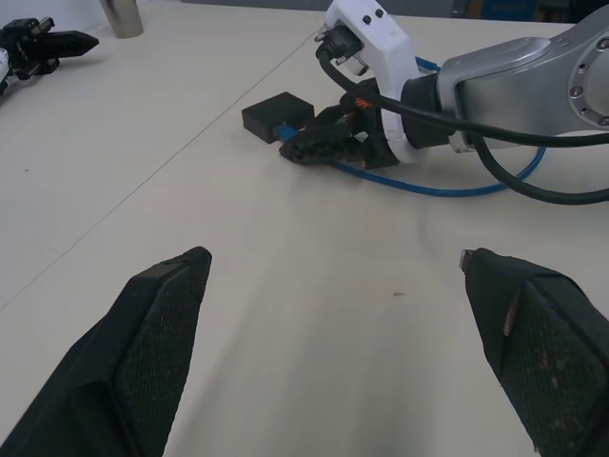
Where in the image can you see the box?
(278, 114)

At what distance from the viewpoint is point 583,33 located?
0.183 m

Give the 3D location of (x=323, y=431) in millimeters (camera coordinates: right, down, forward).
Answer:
(8, 92, 169)

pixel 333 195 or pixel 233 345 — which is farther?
pixel 333 195

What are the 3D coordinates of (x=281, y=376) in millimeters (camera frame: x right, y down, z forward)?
(-12, 74, 188)

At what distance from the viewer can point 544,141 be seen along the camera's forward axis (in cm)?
19.5

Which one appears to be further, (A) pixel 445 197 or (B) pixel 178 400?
(A) pixel 445 197

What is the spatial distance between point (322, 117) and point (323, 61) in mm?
64

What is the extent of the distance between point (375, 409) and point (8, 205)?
1.063 ft

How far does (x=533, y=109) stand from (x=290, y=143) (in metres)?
0.168

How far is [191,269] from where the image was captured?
8.9cm

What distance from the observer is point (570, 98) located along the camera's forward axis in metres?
0.193

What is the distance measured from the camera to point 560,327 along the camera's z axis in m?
0.063

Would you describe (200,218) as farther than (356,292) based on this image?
Yes

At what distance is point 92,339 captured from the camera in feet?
0.202

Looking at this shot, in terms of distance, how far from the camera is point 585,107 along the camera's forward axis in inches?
7.55

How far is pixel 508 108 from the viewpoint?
8.13 inches

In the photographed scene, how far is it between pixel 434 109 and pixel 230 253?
15.7cm
